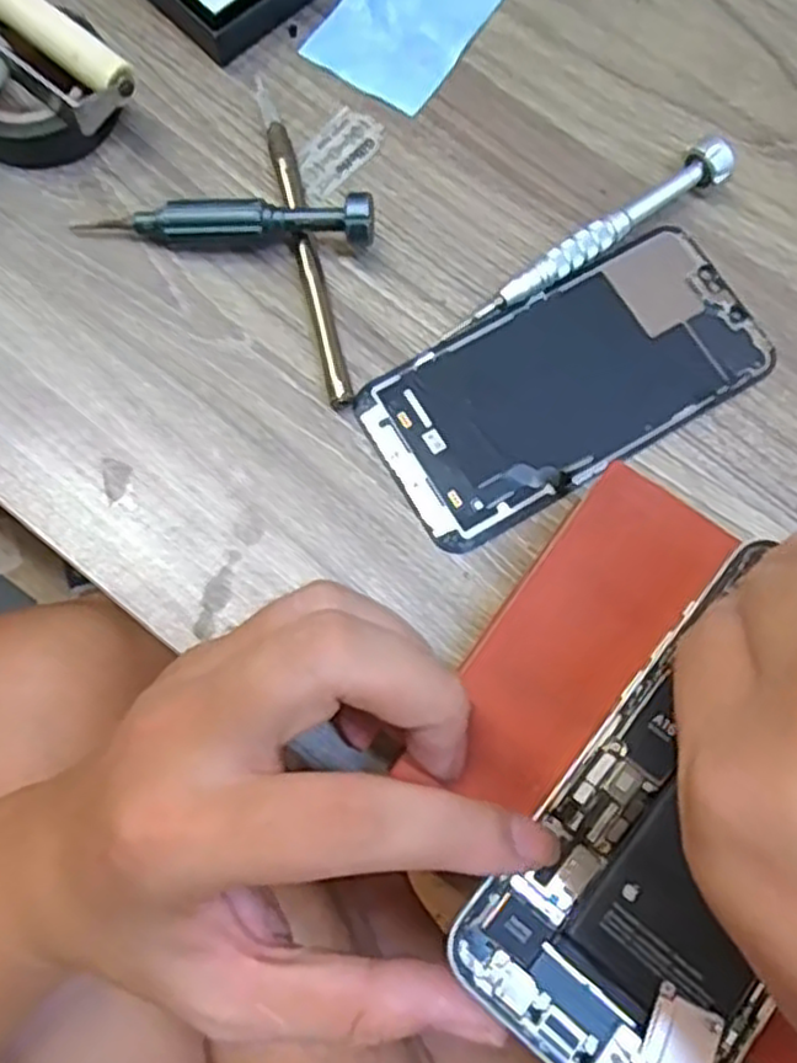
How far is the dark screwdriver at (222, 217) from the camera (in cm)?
29.5
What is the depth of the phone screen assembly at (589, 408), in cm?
29.6
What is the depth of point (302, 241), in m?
0.298
